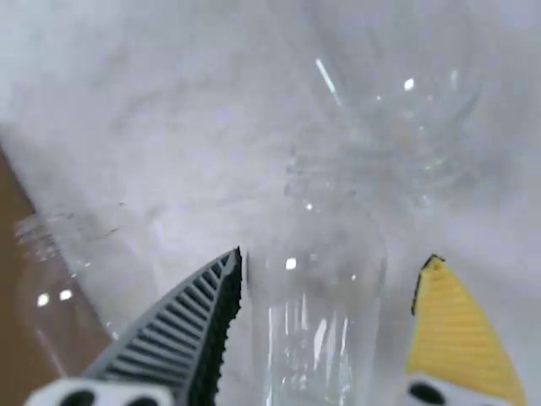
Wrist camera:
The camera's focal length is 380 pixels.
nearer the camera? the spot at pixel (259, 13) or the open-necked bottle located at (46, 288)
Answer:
the spot at pixel (259, 13)
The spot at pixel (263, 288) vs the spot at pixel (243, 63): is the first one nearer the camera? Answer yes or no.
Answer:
no
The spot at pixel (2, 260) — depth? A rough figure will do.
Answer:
145 millimeters
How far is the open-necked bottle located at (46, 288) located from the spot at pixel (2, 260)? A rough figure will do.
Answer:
22 millimeters
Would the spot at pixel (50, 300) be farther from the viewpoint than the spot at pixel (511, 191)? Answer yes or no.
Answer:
yes
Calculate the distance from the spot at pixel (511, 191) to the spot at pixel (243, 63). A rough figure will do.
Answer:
100 millimeters
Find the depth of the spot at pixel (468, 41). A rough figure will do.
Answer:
115 millimeters
